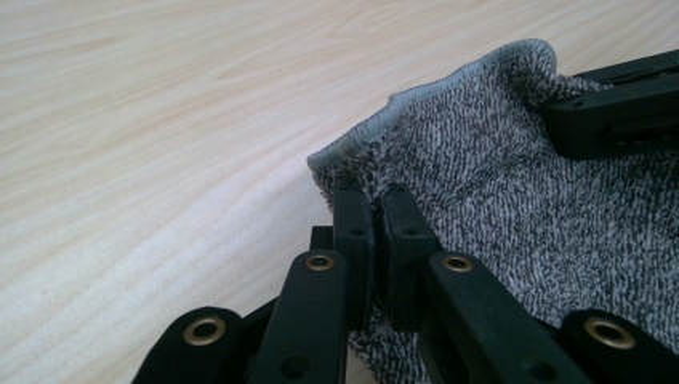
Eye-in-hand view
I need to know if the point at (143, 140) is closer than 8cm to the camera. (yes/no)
No.
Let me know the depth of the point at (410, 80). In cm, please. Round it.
Approx. 20cm.
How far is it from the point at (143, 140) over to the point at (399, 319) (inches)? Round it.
Approx. 6in.
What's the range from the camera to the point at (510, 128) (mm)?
Approx. 126mm.
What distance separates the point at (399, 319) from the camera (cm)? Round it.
Approx. 8cm.
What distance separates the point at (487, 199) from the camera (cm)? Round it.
Approx. 13cm.
